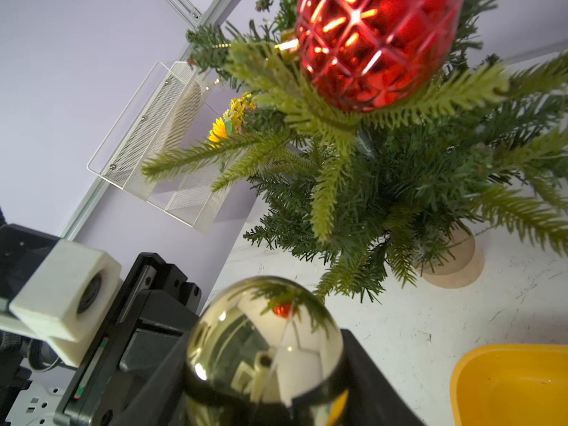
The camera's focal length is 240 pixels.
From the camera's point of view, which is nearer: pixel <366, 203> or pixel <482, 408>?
pixel <366, 203>
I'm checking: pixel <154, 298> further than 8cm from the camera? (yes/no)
Yes.
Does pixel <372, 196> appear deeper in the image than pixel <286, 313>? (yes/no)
Yes.
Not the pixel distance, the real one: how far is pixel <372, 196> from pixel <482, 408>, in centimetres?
24.4
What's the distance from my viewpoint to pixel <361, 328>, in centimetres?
39.1
